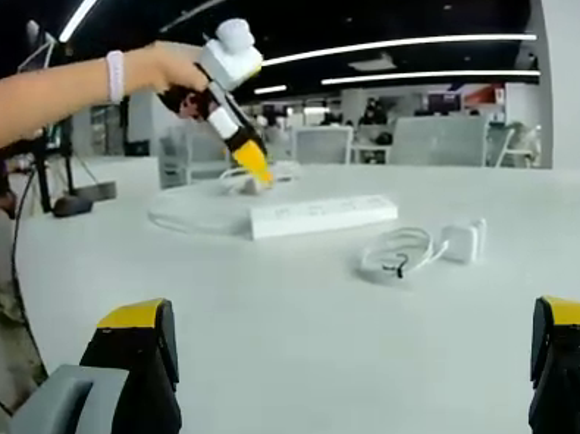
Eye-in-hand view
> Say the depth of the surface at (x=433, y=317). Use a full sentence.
The z-distance from the camera to the surface at (x=433, y=317) is 18.8 cm.
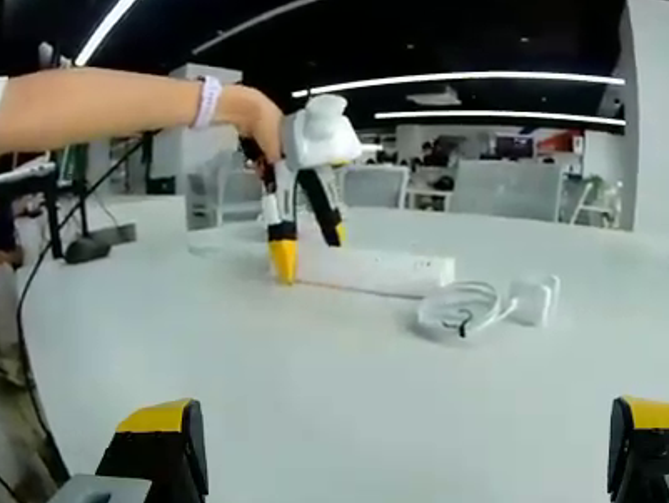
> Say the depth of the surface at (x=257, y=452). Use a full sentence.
The z-distance from the camera to the surface at (x=257, y=452) is 14.3 cm.
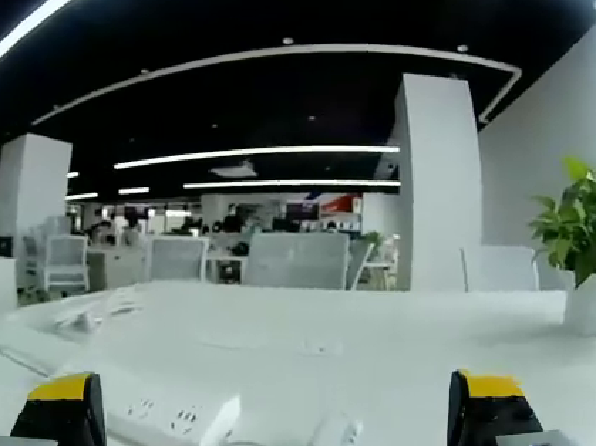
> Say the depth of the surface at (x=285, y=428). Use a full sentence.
The z-distance from the camera to the surface at (x=285, y=428) is 23.0 cm.
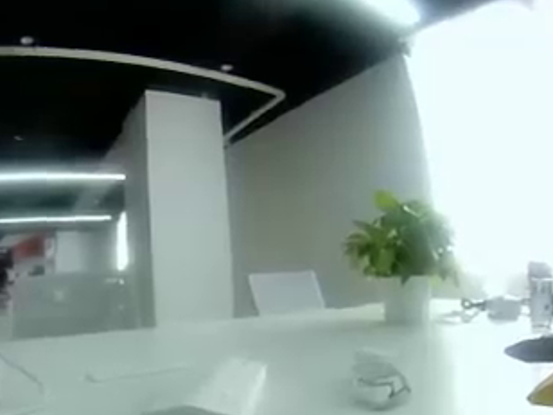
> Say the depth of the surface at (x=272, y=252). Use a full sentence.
The z-distance from the camera to the surface at (x=272, y=252) is 360.0 cm.
